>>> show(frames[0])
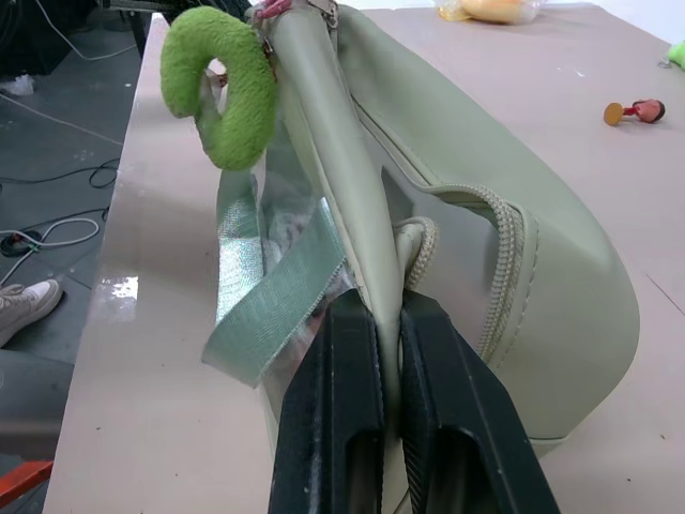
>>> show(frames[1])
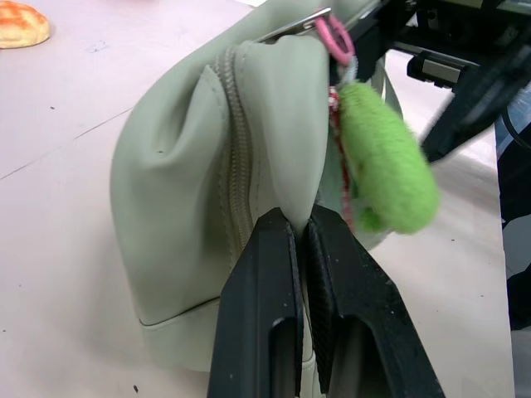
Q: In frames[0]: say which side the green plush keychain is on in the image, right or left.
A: left
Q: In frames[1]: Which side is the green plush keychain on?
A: right
